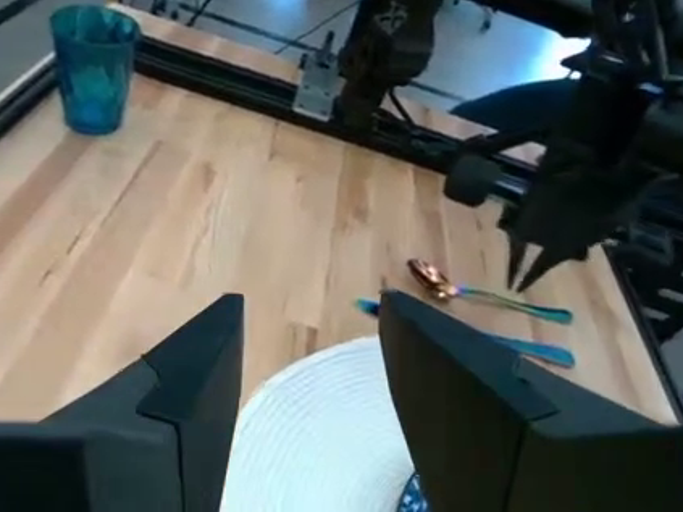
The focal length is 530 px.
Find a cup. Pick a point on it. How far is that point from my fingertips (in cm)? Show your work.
Where the fingertips would meet: at (317, 319), depth ≈ 11.0 cm
Cup: at (97, 34), depth ≈ 56.0 cm
Forward = object depth − fingertip depth = 56.0 − 11.0 = 45.0 cm
Right of the fingertips ≈ -19.4 cm
Down from the fingertips ≈ -22.7 cm
Total distance = √(forward² + right² + down²) = √(45.0² + (-19.4)² + (-22.7)²) = 54.0 cm
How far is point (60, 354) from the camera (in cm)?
38.7
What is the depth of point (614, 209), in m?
0.378
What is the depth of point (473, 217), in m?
0.653
